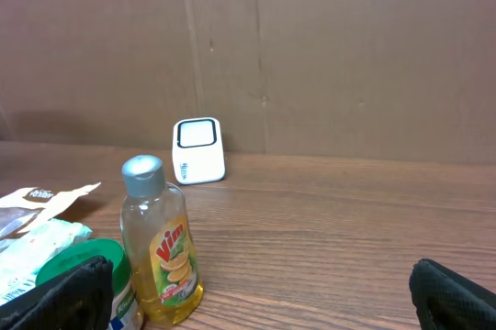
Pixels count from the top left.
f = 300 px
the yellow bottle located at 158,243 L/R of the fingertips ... left
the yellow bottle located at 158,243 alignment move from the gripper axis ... left 4 inches; down 4 inches
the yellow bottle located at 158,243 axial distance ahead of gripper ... 5 inches
